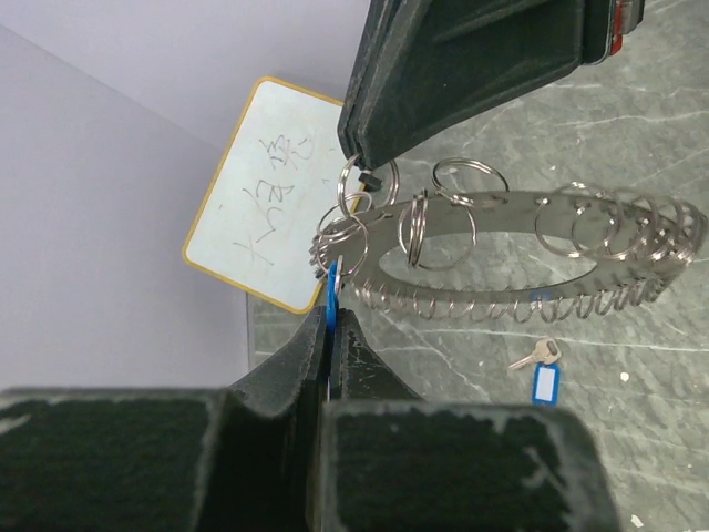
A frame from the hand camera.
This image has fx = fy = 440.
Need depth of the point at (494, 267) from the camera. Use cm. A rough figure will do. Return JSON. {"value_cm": 48}
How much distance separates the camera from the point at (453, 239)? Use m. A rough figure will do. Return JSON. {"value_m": 0.52}
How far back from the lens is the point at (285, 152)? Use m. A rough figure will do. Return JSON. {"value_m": 0.62}
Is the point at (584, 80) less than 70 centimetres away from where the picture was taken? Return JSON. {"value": true}
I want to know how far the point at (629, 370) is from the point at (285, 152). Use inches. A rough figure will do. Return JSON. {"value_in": 19}
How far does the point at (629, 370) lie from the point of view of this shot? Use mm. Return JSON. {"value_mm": 372}
